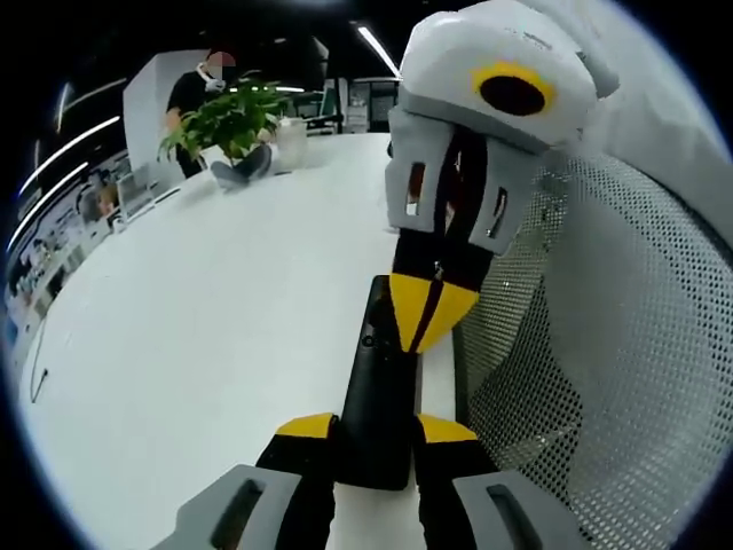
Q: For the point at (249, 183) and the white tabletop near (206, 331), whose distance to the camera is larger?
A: The point at (249, 183)
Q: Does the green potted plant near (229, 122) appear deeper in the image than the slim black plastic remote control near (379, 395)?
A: Yes
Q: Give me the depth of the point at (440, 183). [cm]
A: 10 cm
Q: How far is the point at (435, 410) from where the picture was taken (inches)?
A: 5 in
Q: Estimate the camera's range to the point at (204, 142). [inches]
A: 16 in
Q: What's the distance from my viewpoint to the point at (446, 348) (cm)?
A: 16 cm
